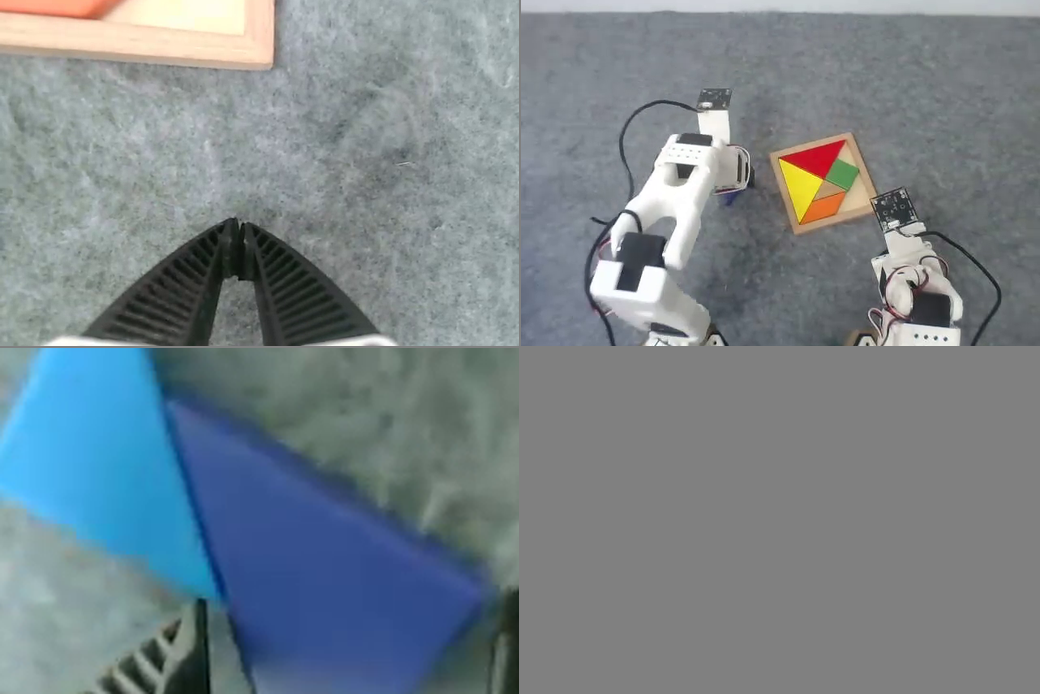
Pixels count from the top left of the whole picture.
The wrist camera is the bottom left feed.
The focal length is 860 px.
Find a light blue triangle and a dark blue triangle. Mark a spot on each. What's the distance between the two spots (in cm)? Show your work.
Light blue triangle: pixel (92, 438), depth ≈ 10.8 cm
Dark blue triangle: pixel (321, 620), depth ≈ 11.7 cm
Gap in the image plane ≈ 3.7 cm
Depth gap = 11.7 − 10.8 = 0.9 cm
Distance = √(gap in the image plane² + depth gap²) = √(3.7² + 0.9²) = 3.8 cm
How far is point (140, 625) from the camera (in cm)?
12.3
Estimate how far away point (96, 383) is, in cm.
10.6
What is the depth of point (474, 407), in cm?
11.7
